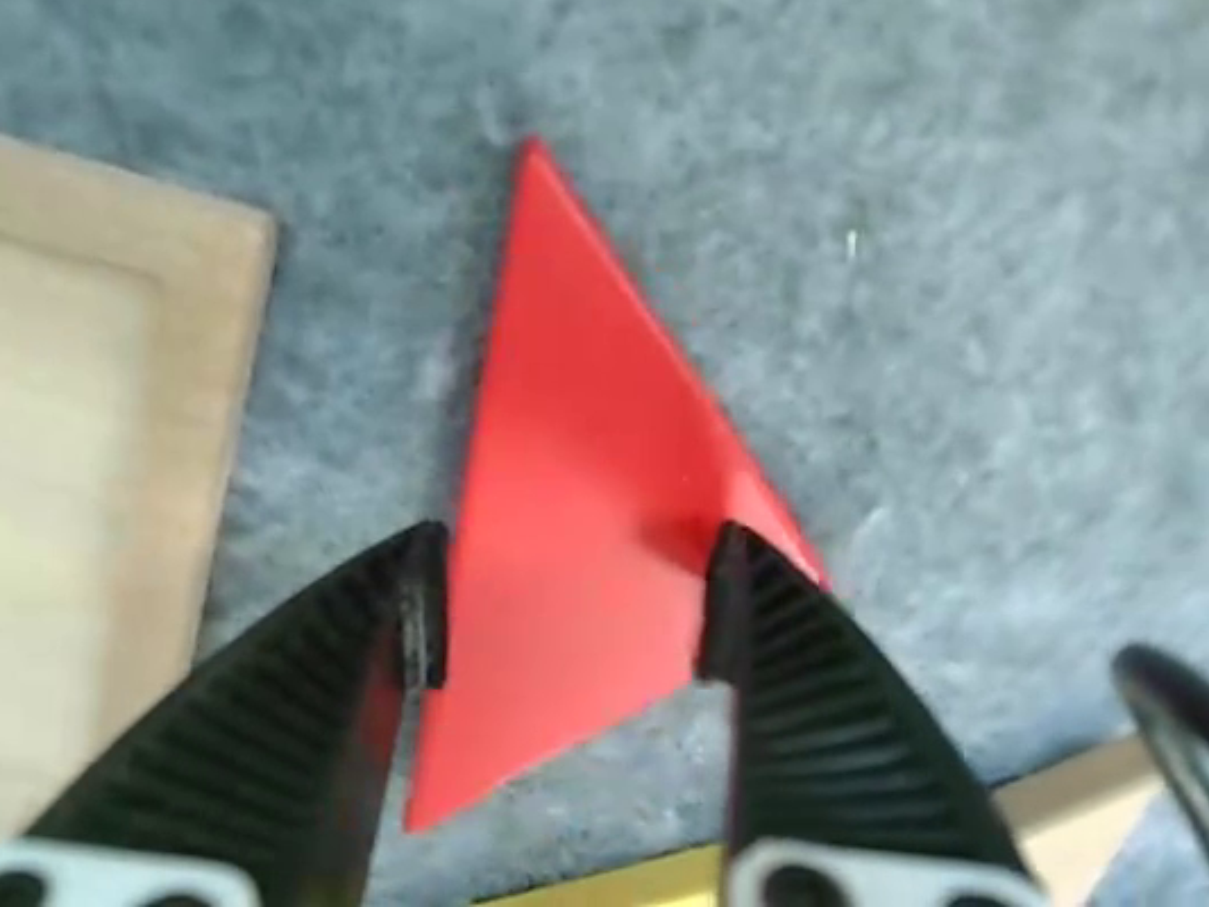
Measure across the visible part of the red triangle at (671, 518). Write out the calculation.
Real size ≈ 4.5 cm
Edges: (460, 484), (803, 540)
Size in the image = √((803 - 460)² + (540 - 484)²) = 348 px
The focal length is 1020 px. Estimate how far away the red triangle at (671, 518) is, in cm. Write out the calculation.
Depth = focal length × real size / size in the image = 1020 × 4.5 / 348 = 13.2 cm
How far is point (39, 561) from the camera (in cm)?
13.7
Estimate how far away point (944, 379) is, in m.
0.129
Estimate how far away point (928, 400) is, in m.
0.129
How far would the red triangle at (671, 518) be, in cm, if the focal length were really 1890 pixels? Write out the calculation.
Depth = focal length × real size / size in the image = 1890 × 4.5 / 348 = 24.4 cm
